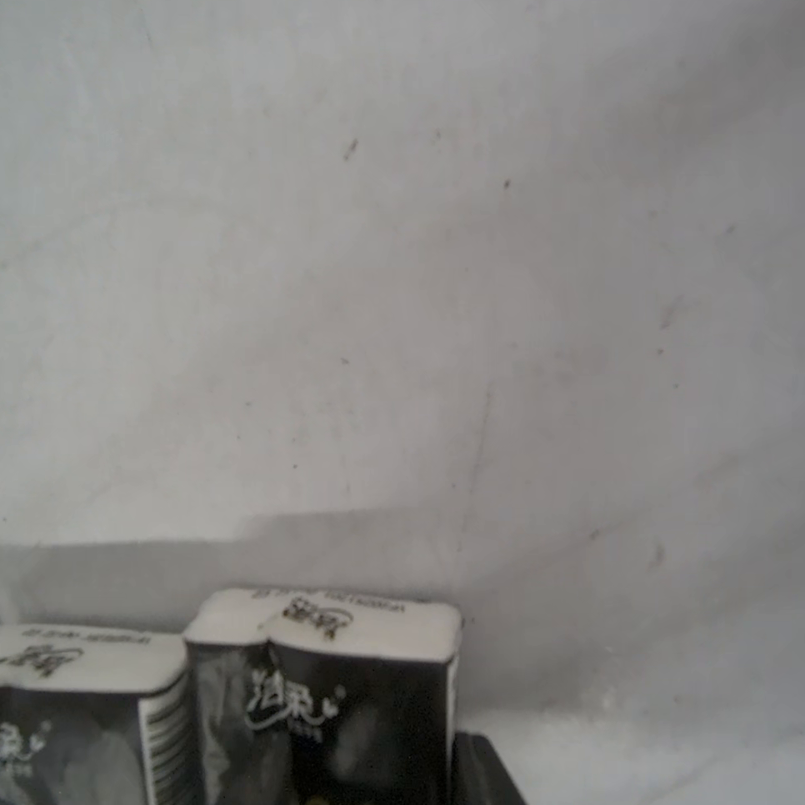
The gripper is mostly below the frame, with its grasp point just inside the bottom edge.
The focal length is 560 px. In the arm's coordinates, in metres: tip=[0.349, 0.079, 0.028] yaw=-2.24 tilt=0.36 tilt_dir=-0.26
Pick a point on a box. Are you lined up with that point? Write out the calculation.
Box: at (67, 706)
Where the gripper would land: (376, 768)
Offset right in the picture ≈ -0.051 m
Offset up in the picture ≈ 0.011 m
Picture right, in the arm's axes = (cos(yaw), sin(yaw)) = (cos(-2.24), sin(-2.24)) = (-0.620, -0.784)
Picture up, in the arm's axes = (-sin(yaw), cos(yaw)) = (0.784, -0.620)
Move = offset right × picture right + offset up × picture up = -0.051 × (-0.620, -0.784) + 0.011 × (0.784, -0.620) = (0.040, 0.033) m
Target = tip + move = (0.349, 0.079) + (0.040, 0.033) = (0.389, 0.112) m
Length of the move = √(0.040² + 0.033²) = 0.052 m
Lined up (within 0.02 m)? 0.052 ≥ 0.02, so no
